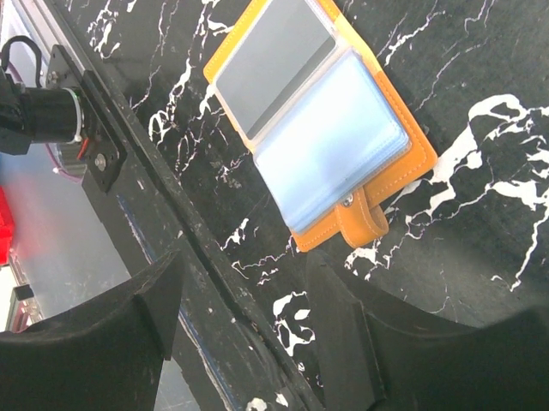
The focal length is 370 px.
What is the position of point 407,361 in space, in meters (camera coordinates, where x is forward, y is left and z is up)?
(0.055, -0.019, -0.023)

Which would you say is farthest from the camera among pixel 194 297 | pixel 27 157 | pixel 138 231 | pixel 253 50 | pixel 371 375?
pixel 27 157

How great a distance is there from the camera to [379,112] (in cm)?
18.7

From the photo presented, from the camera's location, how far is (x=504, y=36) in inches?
6.65

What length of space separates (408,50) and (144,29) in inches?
9.73

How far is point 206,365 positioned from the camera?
35.2cm

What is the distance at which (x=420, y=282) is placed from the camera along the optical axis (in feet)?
0.687

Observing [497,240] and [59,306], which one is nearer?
[497,240]

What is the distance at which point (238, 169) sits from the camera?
0.284 metres

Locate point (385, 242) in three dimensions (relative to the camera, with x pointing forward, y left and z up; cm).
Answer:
(21.9, -6.4, -2.2)

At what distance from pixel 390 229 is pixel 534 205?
0.068 m

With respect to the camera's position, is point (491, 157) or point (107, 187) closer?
point (491, 157)

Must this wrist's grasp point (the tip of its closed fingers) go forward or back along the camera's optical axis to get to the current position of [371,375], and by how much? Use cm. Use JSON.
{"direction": "back", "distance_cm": 7.7}

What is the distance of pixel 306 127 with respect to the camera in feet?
0.721

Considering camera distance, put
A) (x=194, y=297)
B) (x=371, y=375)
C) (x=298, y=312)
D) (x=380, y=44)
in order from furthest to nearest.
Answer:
(x=194, y=297)
(x=298, y=312)
(x=380, y=44)
(x=371, y=375)

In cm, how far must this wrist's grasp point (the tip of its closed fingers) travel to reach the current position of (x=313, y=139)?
9.6

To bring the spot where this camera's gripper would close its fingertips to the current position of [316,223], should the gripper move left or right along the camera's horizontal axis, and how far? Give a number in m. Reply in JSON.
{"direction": "right", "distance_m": 0.036}

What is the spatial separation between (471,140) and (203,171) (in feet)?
0.656

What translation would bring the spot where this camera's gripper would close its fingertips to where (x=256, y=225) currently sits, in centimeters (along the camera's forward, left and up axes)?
(13.4, 0.2, 0.5)

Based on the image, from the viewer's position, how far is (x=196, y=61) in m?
0.295

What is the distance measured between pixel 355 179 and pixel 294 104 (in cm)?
6.4

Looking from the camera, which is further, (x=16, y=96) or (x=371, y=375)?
(x=16, y=96)

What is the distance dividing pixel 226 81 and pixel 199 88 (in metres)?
0.045

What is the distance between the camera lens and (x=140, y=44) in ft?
1.116

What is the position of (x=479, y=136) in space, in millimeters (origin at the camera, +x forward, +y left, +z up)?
(181, -96, 32)

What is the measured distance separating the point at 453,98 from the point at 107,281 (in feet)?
1.440

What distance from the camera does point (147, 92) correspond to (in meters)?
0.346
